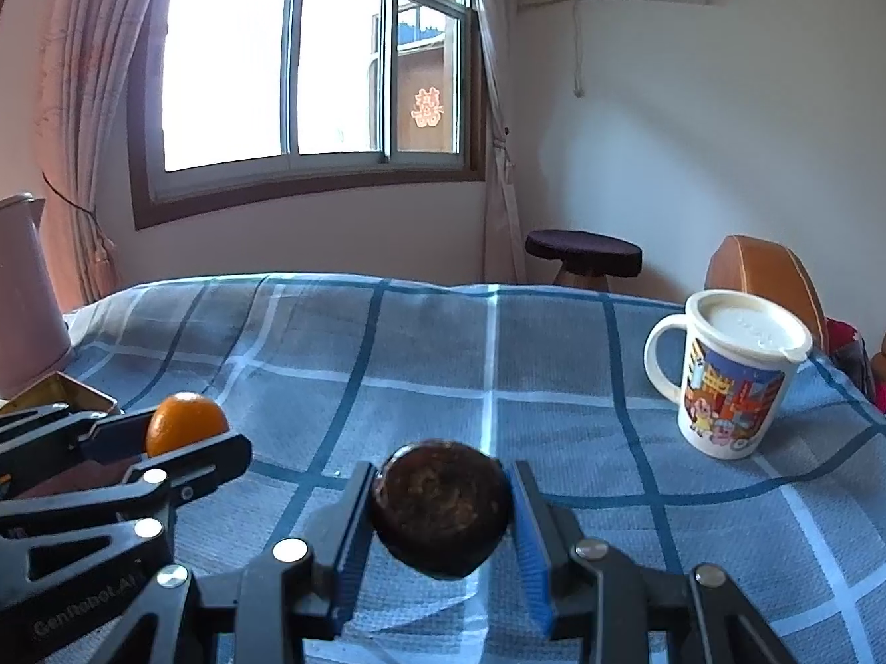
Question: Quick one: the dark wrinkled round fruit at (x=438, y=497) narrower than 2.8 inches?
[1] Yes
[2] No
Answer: 1

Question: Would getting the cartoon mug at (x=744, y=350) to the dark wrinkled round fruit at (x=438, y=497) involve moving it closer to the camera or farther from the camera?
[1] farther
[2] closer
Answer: 2

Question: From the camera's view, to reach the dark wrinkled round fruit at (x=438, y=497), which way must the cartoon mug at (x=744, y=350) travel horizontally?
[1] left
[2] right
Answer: 1

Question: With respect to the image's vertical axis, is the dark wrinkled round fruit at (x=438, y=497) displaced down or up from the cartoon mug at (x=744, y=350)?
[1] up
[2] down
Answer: 2

